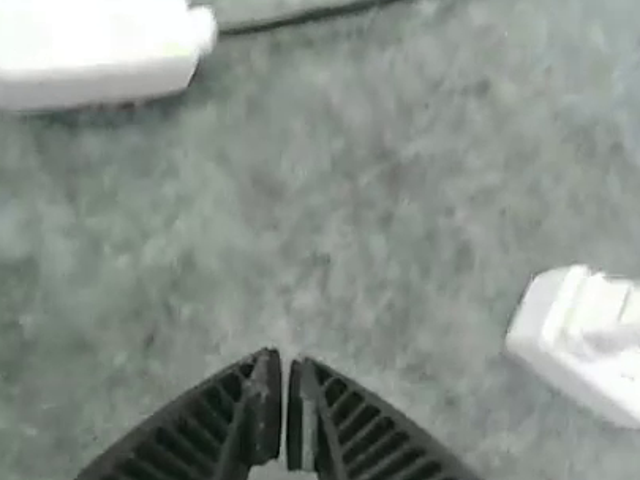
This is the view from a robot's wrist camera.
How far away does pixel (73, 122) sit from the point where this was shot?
19.0 centimeters
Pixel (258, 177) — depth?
20.3 centimeters
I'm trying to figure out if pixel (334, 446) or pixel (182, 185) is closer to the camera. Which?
pixel (334, 446)
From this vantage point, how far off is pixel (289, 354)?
19.1 centimeters
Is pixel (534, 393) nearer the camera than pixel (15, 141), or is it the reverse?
pixel (15, 141)
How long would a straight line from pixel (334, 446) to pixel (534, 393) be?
13.1 centimeters
